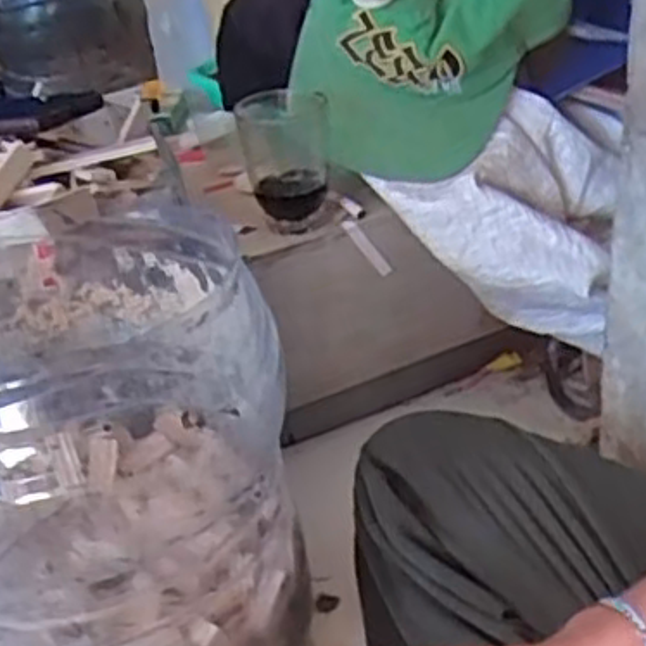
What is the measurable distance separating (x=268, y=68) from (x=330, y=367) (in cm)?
26.9

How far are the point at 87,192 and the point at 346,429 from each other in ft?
1.101

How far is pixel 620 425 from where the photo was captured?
735 millimetres

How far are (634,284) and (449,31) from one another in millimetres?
228

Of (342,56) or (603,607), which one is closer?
(603,607)

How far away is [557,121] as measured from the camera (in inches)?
31.15

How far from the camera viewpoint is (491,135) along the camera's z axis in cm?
79.0

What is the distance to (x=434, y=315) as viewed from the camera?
0.843 meters

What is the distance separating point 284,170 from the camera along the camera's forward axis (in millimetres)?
780

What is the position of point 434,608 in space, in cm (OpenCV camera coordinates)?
(6.6, 16.9, 56.4)

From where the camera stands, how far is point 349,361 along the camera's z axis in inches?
32.50

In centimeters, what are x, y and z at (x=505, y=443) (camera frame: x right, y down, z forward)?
(11.9, 7.8, 62.6)

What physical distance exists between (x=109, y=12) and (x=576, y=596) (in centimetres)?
97.4

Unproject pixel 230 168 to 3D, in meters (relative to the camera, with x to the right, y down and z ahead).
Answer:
(-0.083, -0.138, 0.874)

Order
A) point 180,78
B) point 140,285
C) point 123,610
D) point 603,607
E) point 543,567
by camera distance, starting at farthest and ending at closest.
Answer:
point 180,78
point 140,285
point 543,567
point 123,610
point 603,607

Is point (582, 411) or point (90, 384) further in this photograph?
point (582, 411)

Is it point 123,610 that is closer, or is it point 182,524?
point 123,610

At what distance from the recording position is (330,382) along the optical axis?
0.826 meters

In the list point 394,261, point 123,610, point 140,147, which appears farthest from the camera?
point 394,261

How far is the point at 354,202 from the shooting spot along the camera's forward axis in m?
0.780

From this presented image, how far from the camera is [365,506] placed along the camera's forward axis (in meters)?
0.627

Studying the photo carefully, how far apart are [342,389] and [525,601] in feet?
1.094

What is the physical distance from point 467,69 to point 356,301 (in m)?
0.202
